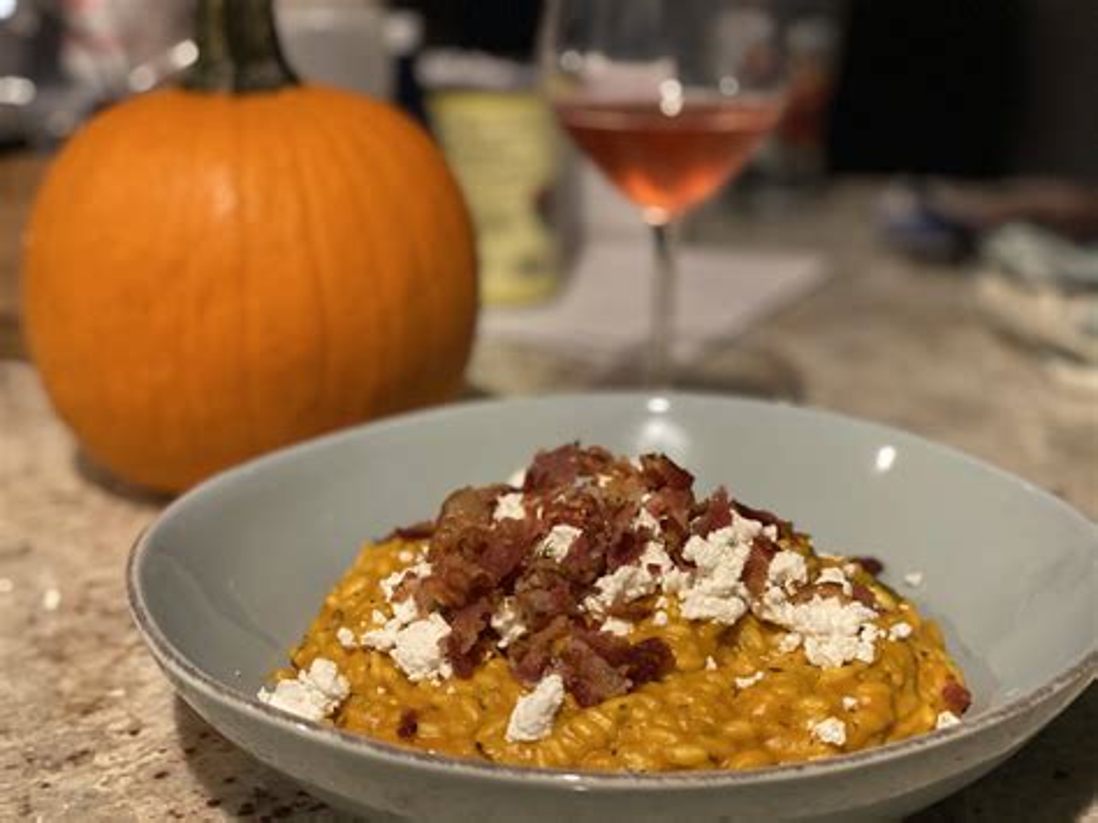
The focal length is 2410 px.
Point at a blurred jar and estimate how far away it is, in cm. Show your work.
Position in the image: (501, 168)
Edges: (469, 52), (538, 300)
Size in pixels = √((538 − 469)² + (300 − 52)²) = 257 px
Actual size ≈ 11.8 cm
Depth = focal length × actual size ÷ size in pixels = 2410 × 11.8 ÷ 257 = 110.7 cm
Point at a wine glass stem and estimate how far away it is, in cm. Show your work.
Position in the image: (661, 309)
Edges: (659, 388), (665, 223)
Size in pixels = √((665 − 659)² + (388 − 223)²) = 165 px
Actual size ≈ 6.5 cm
Depth = focal length × actual size ÷ size in pixels = 2410 × 6.5 ÷ 165 = 94.9 cm
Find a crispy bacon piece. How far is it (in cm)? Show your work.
Position in the image: (610, 664)
Edges: (564, 668), (672, 657)
Size in pixels = √((672 − 564)² + (668 − 657)²) = 109 px
Actual size ≈ 2.8 cm
Depth = focal length × actual size ÷ size in pixels = 2410 × 2.8 ÷ 109 = 61.9 cm
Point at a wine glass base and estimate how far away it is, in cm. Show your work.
Position in the image: (719, 376)
Edges: (601, 376), (800, 376)
Size in pixels = 800 − 601 = 199 px
Actual size ≈ 8.5 cm
Depth = focal length × actual size ÷ size in pixels = 2410 × 8.5 ÷ 199 = 102.9 cm
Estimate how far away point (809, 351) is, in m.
1.058
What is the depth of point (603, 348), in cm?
105.9
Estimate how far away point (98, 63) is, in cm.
111.9
